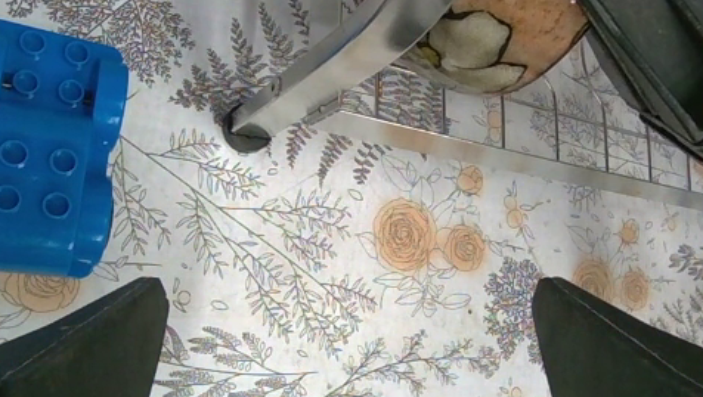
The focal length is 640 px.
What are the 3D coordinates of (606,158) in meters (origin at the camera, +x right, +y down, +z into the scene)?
(0.172, -0.027, 0.426)

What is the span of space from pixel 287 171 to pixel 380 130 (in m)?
0.06

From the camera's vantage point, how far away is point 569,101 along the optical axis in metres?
0.42

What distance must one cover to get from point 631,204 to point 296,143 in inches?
9.91

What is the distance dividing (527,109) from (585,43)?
3.11 inches

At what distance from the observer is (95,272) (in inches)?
10.39

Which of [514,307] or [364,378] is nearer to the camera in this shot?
[364,378]

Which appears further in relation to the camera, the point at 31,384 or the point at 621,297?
the point at 621,297

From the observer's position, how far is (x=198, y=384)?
0.28 meters

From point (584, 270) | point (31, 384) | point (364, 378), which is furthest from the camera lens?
point (584, 270)

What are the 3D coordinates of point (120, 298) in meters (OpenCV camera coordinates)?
(-0.046, 0.020, 0.125)

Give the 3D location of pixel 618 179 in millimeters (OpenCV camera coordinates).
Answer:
(181, -13, 426)

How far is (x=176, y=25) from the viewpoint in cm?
29.5

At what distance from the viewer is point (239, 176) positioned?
30.0cm

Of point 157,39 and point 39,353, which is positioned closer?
point 39,353

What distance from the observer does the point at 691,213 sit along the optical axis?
466 millimetres

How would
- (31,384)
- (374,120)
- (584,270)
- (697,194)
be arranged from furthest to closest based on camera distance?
(697,194)
(584,270)
(374,120)
(31,384)

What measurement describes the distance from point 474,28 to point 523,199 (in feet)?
0.61

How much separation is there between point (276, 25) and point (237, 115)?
59mm

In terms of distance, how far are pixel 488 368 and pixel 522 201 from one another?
0.10 m

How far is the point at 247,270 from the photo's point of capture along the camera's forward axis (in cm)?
29.5

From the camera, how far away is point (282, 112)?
264mm

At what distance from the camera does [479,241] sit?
0.36 metres
